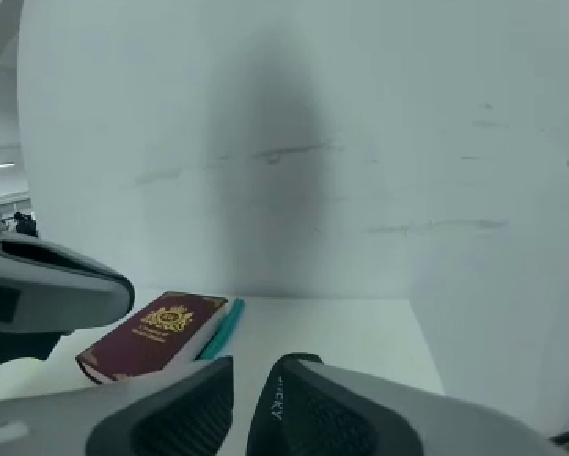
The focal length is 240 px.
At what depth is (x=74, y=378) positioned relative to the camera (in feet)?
0.791

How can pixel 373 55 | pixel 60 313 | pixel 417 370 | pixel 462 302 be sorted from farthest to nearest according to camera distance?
pixel 462 302 → pixel 373 55 → pixel 417 370 → pixel 60 313

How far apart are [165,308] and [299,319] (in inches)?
9.21

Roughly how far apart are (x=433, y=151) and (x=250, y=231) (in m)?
0.347

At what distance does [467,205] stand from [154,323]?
552 millimetres

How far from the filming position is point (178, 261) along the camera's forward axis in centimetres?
50.6

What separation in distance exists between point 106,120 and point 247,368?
0.613 metres

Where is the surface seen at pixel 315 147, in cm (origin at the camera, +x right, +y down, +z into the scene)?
(5.2, -13.5, 39.2)

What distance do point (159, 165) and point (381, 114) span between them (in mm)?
432

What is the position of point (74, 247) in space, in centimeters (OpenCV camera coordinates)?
(-67.3, 5.1, 59.8)

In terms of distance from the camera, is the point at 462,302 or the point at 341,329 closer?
the point at 341,329

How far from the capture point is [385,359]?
281 millimetres

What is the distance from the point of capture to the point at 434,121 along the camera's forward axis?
343 mm

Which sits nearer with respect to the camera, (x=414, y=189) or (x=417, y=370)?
(x=417, y=370)

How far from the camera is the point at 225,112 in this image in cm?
40.6

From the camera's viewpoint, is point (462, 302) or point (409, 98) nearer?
point (409, 98)

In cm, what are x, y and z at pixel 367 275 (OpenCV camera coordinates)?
(15.3, 8.6, 42.4)

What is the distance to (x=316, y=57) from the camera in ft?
1.164

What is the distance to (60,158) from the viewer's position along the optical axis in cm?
51.8

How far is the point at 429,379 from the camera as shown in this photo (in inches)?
9.27

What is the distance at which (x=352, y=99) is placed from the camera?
36.2cm

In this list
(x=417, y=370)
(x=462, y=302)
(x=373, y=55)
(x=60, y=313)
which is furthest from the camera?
(x=462, y=302)

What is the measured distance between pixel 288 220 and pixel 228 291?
0.208 meters
